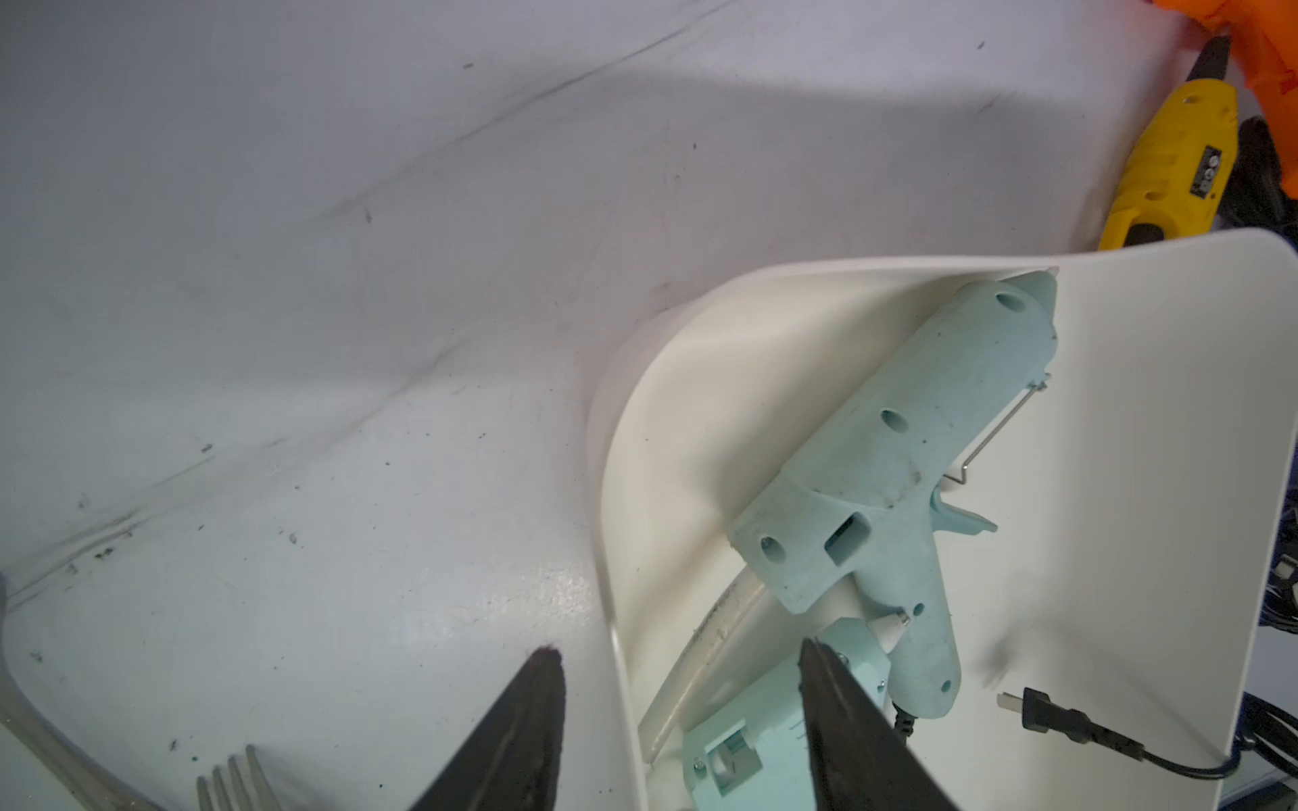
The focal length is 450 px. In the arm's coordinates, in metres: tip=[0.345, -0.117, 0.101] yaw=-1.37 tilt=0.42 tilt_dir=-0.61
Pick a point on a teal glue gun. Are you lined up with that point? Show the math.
Teal glue gun: at (849, 511)
Going straight down, the gripper lands at: (599, 507)
Error right in the picture ≈ 0.077 m
Error up in the picture ≈ 0.007 m
Picture right, in the arm's axes = (cos(yaw), sin(yaw)) = (cos(-1.37), sin(-1.37)) = (0.199, -0.980)
Picture up, in the arm's axes = (-sin(yaw), cos(yaw)) = (0.980, 0.199)
Move = error right × picture right + error up × picture up = 0.077 × (0.199, -0.980) + 0.007 × (0.980, 0.199) = (0.022, -0.074) m
New position = tip + move = (0.345, -0.117) + (0.022, -0.074) = (0.367, -0.191) m
Distance to move = √(0.022² + (-0.074)²) = 0.077 m
Lined up (within 0.02 m)? 0.077 ≥ 0.02, so no
